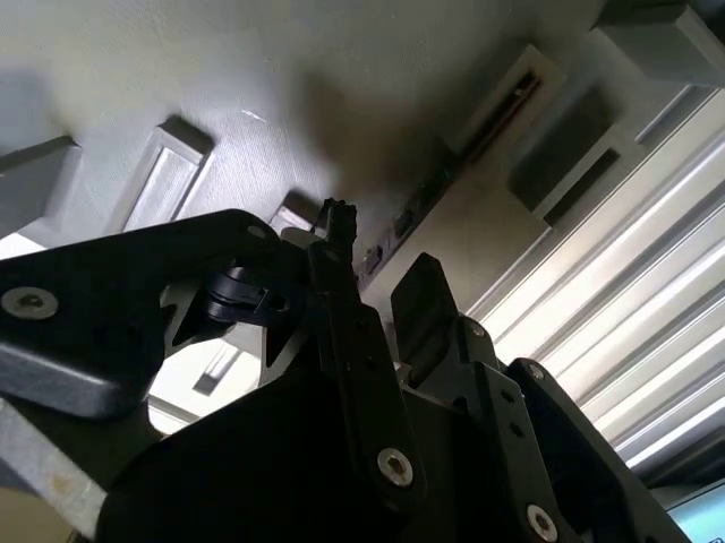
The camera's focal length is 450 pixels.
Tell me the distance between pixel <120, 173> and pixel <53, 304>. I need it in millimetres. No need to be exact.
about 107 mm
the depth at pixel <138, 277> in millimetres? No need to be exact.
about 79 mm
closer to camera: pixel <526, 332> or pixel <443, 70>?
pixel <443, 70>
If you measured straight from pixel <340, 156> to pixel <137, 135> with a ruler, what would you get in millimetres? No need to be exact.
about 69 mm
